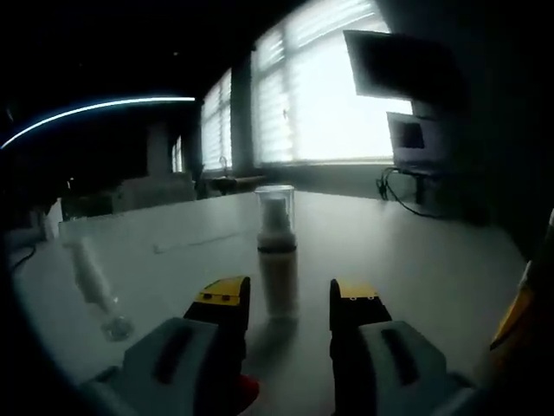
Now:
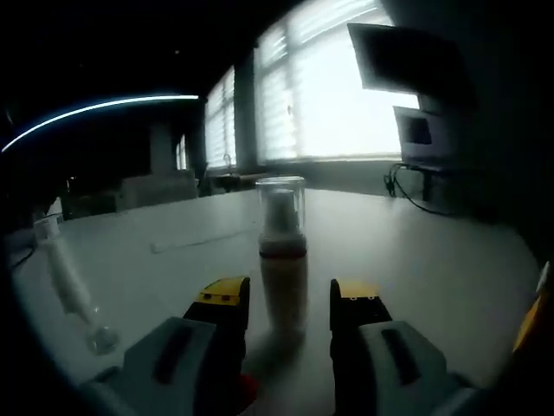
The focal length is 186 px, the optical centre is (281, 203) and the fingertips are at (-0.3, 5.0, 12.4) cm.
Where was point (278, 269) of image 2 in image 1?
[275, 267]
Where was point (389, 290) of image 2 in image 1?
[382, 290]
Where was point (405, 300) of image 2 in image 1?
[398, 298]
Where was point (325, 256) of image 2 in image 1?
[320, 257]
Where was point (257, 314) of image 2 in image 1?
[256, 312]
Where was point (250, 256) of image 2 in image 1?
[248, 256]
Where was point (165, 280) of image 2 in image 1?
[168, 279]
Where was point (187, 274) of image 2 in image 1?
[188, 273]
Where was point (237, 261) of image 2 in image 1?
[236, 261]
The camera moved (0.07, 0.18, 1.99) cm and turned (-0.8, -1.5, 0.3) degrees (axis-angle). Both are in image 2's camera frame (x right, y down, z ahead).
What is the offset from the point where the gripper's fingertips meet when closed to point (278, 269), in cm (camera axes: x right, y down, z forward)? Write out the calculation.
In image 1: (275, 267)
Lens distortion: small
Without the rotation = (275, 267) rotated by (0.8, 1.5, -0.3) degrees = (280, 264)
Disparity in y = 264 - 269 = -5 px, too small to triangulate
Estimated depth ≈ 11.0 cm
Right of the camera ≈ -0.2 cm
Down from the camera ≈ 4.1 cm
Offset = (right, down, depth) - fingertips = (-0.2, 4.1, 11.0) - (-0.3, 5.0, 12.4) = (0.1, -0.9, -1.4) cm
Between the fingers? yes
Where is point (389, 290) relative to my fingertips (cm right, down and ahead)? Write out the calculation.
In image 1: (382, 290)
Lens distortion: too large to triangulate
Estimated depth ≈ 16.7 cm
Right of the camera ≈ 12.2 cm
Down from the camera ≈ 9.9 cm
Offset = (right, down, depth) - fingertips = (12.2, 9.9, 16.7) - (-0.3, 5.0, 12.4) = (12.5, 4.9, 4.3) cm
Between the fingers? no
